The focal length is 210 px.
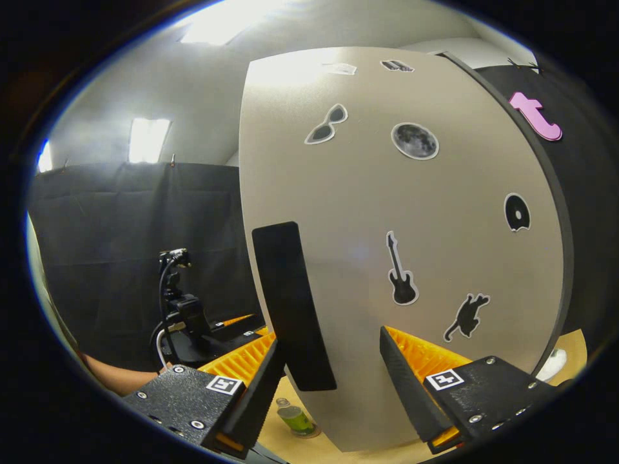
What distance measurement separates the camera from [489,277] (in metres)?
0.111

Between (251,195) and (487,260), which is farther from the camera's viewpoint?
(251,195)

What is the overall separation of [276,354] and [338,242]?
98 millimetres

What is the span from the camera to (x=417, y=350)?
8.8 cm

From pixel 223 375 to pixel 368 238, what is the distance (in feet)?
0.441

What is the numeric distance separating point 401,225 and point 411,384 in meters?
0.115

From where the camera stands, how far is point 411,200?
0.135m

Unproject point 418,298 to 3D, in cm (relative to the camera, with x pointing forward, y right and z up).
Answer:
(12.7, 7.9, -5.5)

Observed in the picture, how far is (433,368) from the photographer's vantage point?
0.066 metres

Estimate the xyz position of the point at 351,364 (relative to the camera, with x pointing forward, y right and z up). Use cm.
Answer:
(13.4, 3.2, -12.3)

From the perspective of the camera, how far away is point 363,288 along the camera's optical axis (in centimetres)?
14.0

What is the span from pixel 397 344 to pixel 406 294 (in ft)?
0.141

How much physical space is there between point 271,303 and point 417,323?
0.355ft

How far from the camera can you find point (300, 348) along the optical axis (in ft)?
0.387

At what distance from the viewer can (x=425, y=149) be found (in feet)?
0.437

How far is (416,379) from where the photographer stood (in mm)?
62

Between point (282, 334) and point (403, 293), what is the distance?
9.1cm

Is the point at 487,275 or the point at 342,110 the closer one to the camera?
the point at 487,275

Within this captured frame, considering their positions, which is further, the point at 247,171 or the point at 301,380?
the point at 247,171

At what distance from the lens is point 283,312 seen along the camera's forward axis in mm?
123

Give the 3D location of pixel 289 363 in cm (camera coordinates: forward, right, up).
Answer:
(11.8, -1.7, -10.4)
